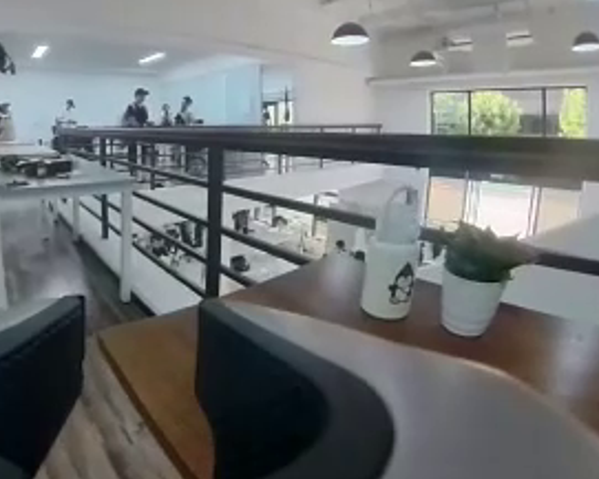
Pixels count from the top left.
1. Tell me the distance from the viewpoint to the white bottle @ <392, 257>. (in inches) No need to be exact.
I'd say 23 in.
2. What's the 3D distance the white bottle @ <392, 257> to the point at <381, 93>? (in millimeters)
Straight line: 6987 mm.
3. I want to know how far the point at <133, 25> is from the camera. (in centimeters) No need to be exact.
The point at <133, 25> sits about 312 cm away.
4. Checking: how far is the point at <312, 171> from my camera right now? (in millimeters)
I'd say 6106 mm.
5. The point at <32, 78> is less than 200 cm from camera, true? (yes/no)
no
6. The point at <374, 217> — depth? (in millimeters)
That's 976 mm.
